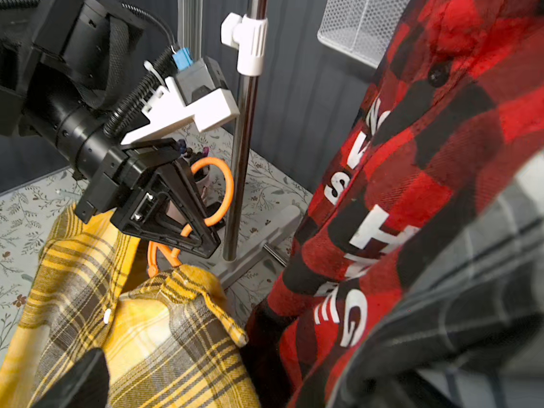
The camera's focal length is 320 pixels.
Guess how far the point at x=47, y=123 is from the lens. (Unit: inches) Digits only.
9.5
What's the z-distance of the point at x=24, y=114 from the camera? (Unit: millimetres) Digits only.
238
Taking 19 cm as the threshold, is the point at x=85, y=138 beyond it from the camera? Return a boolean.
true
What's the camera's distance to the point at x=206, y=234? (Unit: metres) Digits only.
0.264
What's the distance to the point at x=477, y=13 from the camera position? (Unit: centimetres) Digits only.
15.6
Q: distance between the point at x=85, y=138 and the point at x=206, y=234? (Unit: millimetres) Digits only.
120
